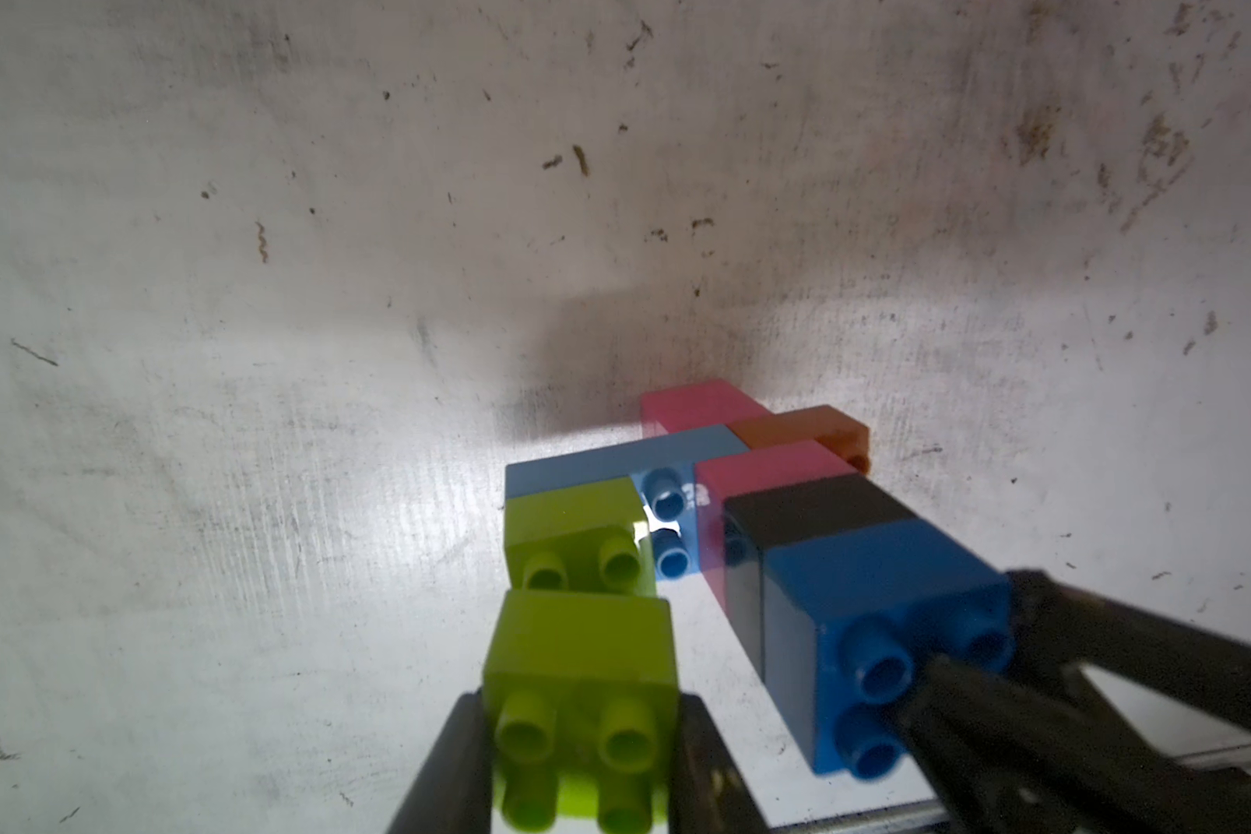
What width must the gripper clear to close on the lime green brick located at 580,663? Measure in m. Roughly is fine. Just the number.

0.03

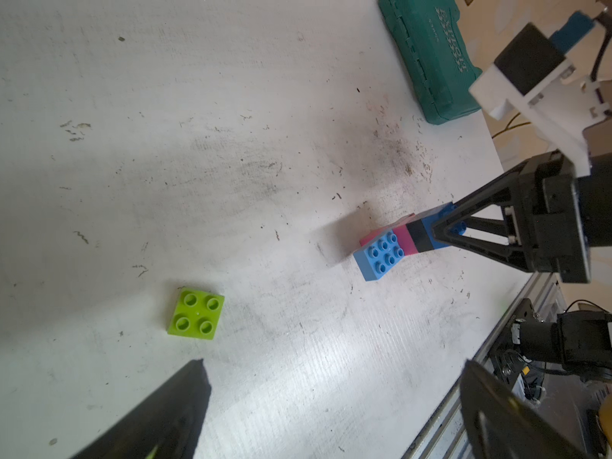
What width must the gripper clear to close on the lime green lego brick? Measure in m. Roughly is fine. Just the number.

0.03

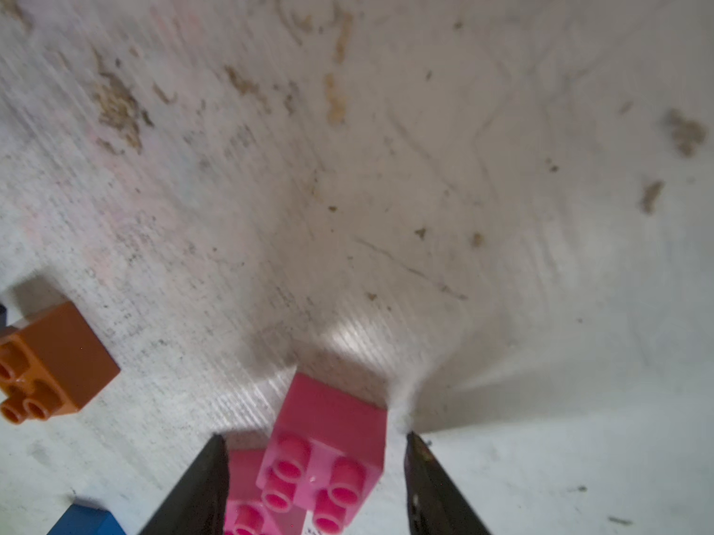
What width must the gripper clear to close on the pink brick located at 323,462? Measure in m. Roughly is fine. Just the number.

0.03

